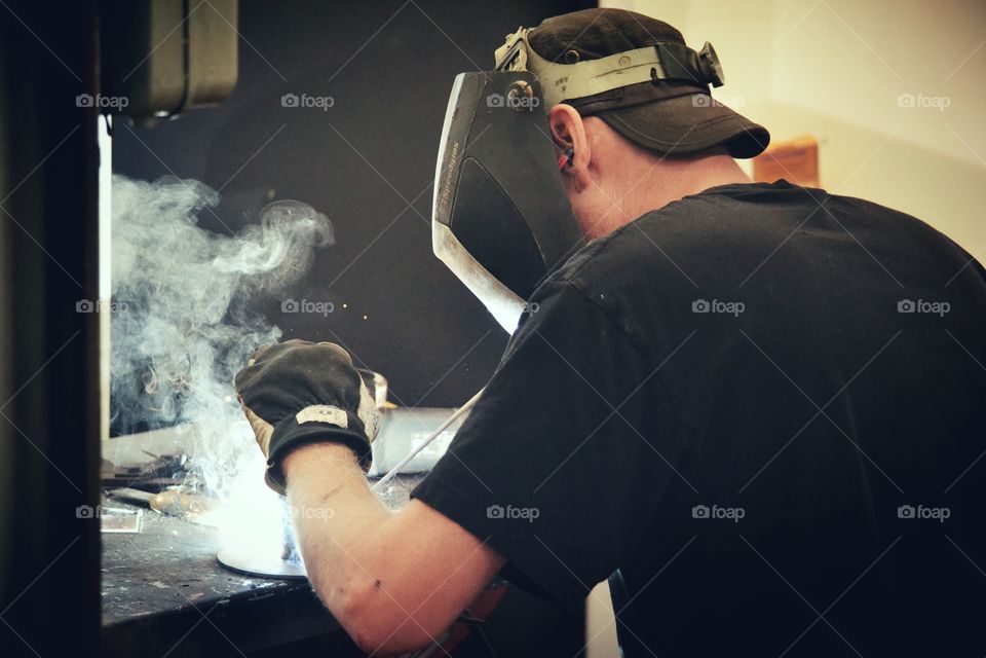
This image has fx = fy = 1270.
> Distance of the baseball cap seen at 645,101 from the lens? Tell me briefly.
116.8 centimeters, roughly.
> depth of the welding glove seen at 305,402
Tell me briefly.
Roughly 115.0 centimeters.
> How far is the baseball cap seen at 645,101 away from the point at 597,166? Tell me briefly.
approx 7.4 centimeters
